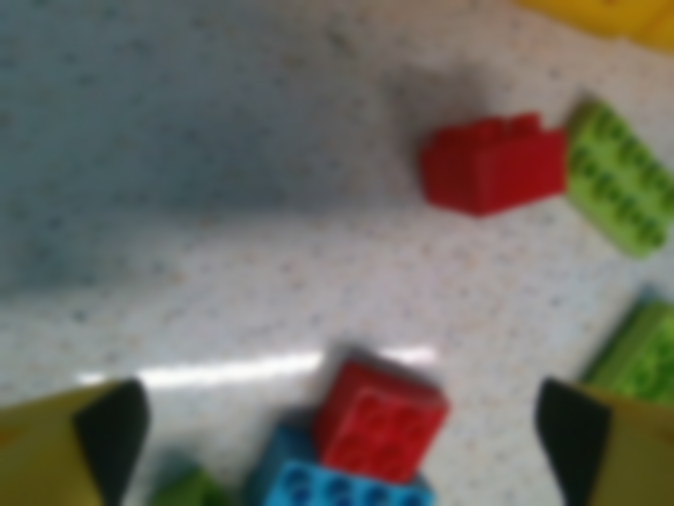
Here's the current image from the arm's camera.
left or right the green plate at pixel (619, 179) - right
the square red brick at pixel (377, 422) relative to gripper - 12 mm right; 40 mm down; 29 mm forward
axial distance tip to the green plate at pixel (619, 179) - 84 mm
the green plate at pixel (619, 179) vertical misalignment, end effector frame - 27 mm up
